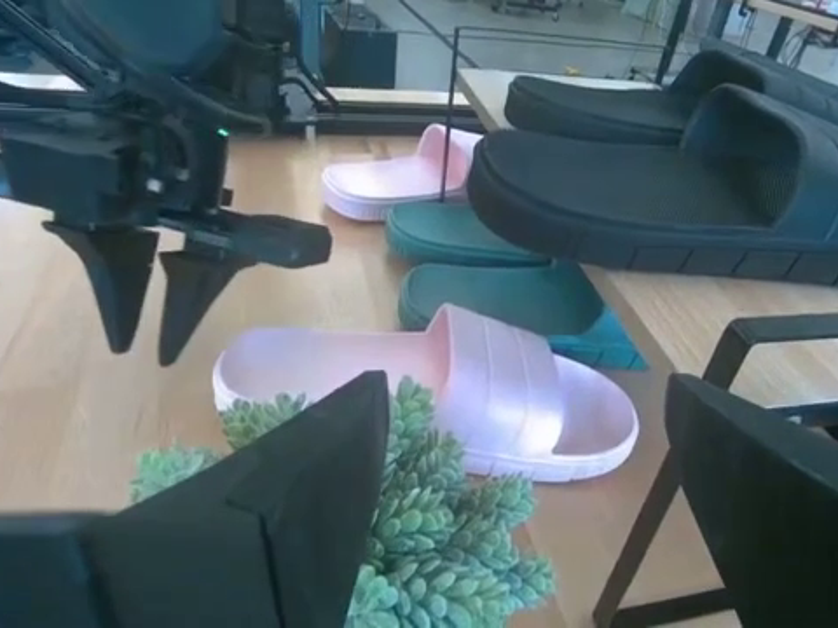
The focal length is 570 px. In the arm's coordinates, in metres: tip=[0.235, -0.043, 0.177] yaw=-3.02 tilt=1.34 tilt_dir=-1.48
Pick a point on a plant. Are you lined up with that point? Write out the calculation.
Plant: at (446, 574)
Spot straight below the gripper: (483, 604)
Gap right in the picture ≈ -0.010 m
Gap up in the picture ≈ 0.006 m
Picture right, in the arm's axes = (cos(yaw), sin(yaw)) = (cos(-3.02), sin(-3.02)) = (-0.993, -0.121)
Picture up, in the arm's axes = (-sin(yaw), cos(yaw)) = (0.121, -0.993)
Move = gap right × picture right + gap up × picture up = -0.010 × (-0.993, -0.121) + 0.006 × (0.121, -0.993) = (0.011, -0.005) m
Goal = tip + move = (0.235, -0.043) + (0.011, -0.005) = (0.246, -0.048) m
Distance to move = √(0.011² + (-0.005)²) = 0.012 m
Lined up (within 0.02 m)? 0.012 < 0.02, so yes
